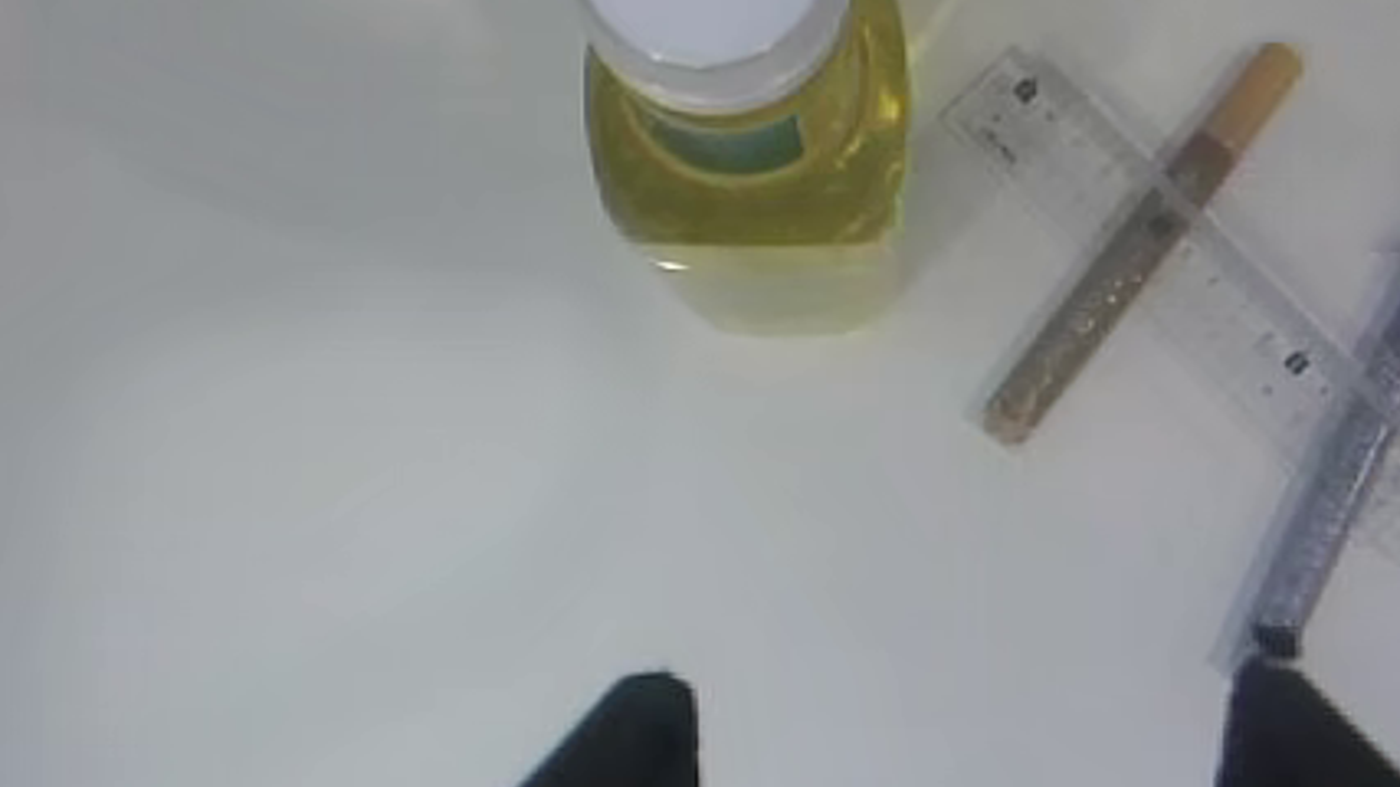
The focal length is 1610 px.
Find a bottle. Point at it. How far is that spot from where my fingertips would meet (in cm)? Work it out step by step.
Where the fingertips would meet: pixel (964, 781), depth ≈ 12.0 cm
Bottle: pixel (745, 47), depth ≈ 23.0 cm
Forward = object depth − fingertip depth = 23.0 − 12.0 = 11.0 cm
Right of the fingertips ≈ -2.9 cm
Down from the fingertips ≈ -7.6 cm
Total distance = √(forward² + right² + down²) = √(11.0² + (-2.9)² + (-7.6)²) = 13.7 cm
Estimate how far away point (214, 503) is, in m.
0.417
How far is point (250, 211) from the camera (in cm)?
42.7
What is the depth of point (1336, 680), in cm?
42.1
